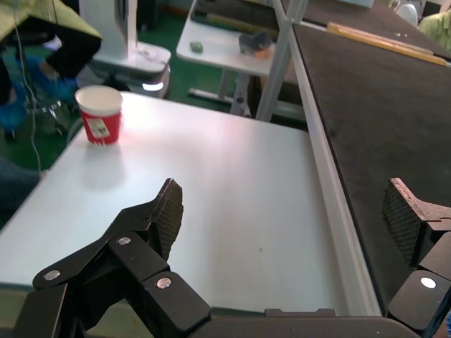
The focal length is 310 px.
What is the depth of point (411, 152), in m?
0.497
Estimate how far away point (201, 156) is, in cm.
75.5
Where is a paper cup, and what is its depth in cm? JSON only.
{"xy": [99, 99], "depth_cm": 63.2}
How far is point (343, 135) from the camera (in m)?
0.485
